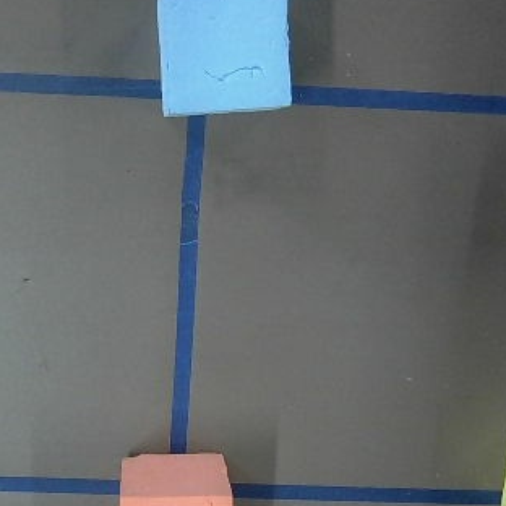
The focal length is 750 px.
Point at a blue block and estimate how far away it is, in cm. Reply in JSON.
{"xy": [221, 25], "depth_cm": 35.3}
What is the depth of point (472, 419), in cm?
46.7
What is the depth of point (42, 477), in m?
0.47
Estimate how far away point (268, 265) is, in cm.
44.1
